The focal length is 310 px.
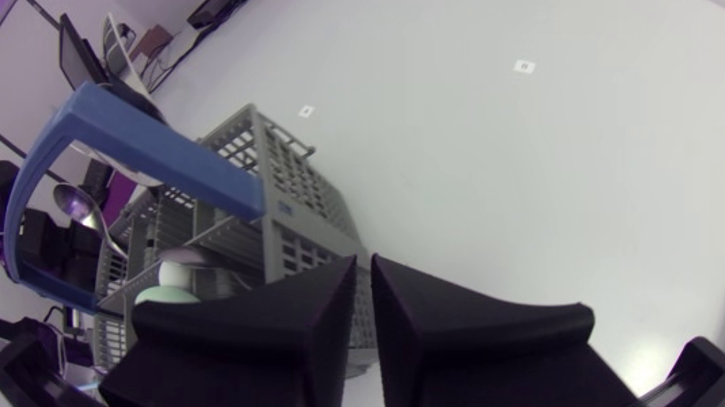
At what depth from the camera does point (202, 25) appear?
80.8 cm

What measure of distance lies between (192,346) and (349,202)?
218 millimetres

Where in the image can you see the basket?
[291, 197]

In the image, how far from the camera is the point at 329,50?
37.0 cm

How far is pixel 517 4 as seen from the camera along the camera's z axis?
261 millimetres

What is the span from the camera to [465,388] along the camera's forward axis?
4.0 cm

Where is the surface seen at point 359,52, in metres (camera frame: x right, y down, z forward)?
(-0.005, -0.181, 0.339)

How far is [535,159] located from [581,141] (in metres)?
0.041

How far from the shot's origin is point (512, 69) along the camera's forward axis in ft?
0.769

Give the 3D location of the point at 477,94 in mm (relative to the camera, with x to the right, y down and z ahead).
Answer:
(99, -94, 242)

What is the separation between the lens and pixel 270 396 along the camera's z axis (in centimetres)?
3.7

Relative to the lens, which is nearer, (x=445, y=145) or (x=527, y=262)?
(x=527, y=262)

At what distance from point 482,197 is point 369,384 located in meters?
0.154

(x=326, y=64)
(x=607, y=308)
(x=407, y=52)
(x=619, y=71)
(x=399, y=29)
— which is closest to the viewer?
(x=607, y=308)

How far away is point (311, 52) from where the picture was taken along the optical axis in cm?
38.8

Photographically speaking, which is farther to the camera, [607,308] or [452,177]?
[452,177]

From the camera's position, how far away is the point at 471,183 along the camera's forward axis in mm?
215

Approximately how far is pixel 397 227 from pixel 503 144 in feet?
0.337
